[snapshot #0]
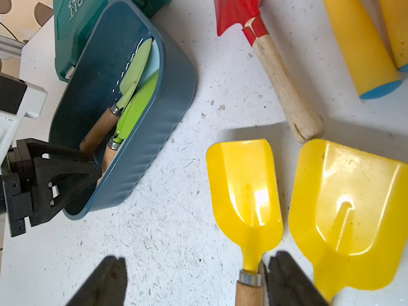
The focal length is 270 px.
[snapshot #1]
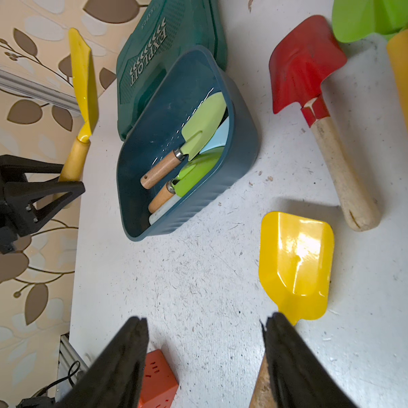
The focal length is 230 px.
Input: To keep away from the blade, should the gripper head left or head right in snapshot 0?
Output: Right.
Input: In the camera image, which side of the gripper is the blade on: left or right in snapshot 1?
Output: Right.
